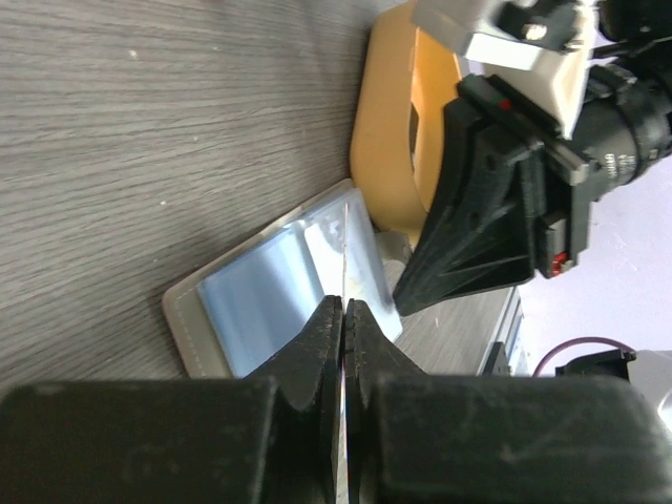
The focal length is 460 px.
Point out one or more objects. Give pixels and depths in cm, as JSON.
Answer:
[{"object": "card holder", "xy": [181, 314], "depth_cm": 15.8}]

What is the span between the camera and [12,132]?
0.123 meters

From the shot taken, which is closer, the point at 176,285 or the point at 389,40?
the point at 176,285

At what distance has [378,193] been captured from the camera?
273mm

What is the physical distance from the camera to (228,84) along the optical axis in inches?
7.89

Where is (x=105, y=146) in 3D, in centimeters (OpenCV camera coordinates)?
(-7.3, -3.4, 14.6)

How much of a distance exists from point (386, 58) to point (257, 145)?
0.443 ft

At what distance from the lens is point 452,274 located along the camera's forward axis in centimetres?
24.6

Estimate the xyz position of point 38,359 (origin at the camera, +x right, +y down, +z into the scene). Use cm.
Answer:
(-7.9, 2.9, 12.1)

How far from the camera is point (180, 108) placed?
6.89 inches

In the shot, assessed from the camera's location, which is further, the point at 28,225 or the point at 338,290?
the point at 338,290

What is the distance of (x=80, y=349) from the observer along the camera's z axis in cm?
13.1

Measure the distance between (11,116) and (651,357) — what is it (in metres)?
0.466

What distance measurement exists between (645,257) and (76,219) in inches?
28.55

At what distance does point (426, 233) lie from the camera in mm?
244

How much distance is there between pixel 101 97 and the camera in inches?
5.80

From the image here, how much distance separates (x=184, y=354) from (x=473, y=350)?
38.0 cm

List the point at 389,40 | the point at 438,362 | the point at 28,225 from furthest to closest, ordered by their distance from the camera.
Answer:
the point at 438,362
the point at 389,40
the point at 28,225
